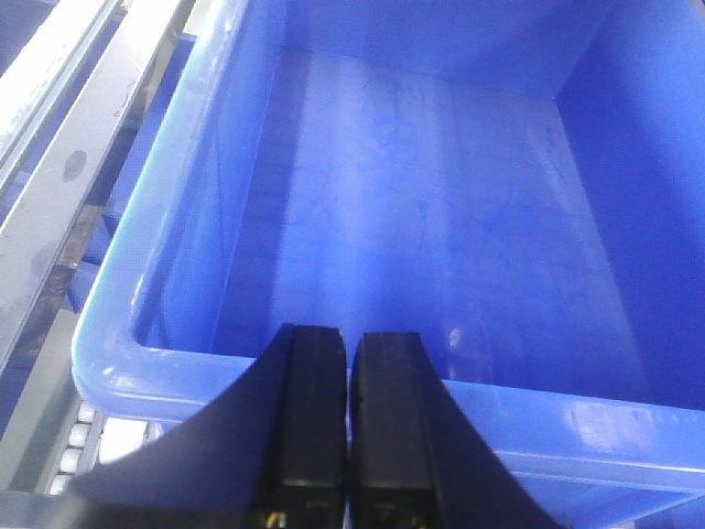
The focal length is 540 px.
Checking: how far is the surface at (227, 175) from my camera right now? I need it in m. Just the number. 0.315
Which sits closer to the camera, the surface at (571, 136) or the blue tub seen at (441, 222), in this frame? blue tub seen at (441, 222)
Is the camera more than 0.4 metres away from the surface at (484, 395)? no
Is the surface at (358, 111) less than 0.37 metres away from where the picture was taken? no
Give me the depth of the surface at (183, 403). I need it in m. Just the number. 0.160
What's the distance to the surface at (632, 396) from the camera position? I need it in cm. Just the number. 37.9
